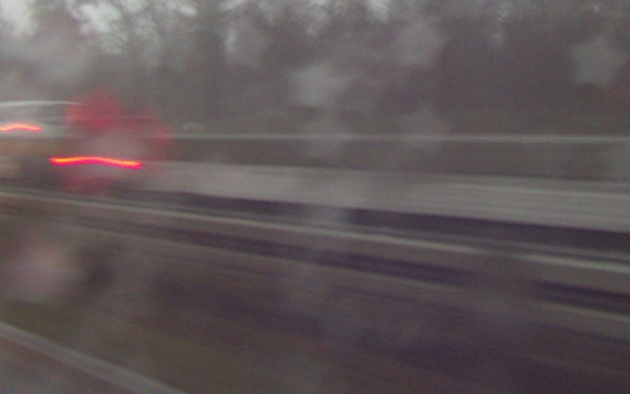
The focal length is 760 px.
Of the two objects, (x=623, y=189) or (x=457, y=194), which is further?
(x=457, y=194)

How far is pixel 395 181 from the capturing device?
4.16 meters

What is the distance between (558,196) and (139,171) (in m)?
3.73

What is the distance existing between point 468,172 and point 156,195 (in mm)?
7321

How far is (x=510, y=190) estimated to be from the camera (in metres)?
3.69

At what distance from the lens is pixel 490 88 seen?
371 centimetres

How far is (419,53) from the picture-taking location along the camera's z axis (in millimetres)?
38058

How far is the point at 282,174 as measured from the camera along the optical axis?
15.8ft

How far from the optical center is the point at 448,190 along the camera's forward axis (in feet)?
12.8

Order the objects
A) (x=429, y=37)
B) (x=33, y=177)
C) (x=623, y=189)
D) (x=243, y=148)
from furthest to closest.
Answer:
(x=429, y=37) → (x=33, y=177) → (x=243, y=148) → (x=623, y=189)

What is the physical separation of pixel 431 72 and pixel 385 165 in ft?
110

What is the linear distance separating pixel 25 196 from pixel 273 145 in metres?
3.85

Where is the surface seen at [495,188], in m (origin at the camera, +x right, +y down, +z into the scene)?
(0.89, -0.04, 3.70)

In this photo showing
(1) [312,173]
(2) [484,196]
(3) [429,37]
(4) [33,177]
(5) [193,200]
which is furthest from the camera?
(3) [429,37]

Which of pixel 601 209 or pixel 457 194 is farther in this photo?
pixel 457 194

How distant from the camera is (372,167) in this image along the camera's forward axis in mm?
4374

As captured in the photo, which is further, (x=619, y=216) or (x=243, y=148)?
(x=243, y=148)

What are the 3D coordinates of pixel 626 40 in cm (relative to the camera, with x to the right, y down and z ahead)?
(1251, -603, 2920)

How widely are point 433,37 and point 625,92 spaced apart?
1070 cm

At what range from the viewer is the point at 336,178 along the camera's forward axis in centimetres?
445

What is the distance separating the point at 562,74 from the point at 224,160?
2787 centimetres

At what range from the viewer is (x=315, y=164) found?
4486 millimetres

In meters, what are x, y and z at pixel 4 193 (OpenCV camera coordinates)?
(-3.23, -0.06, 8.26)
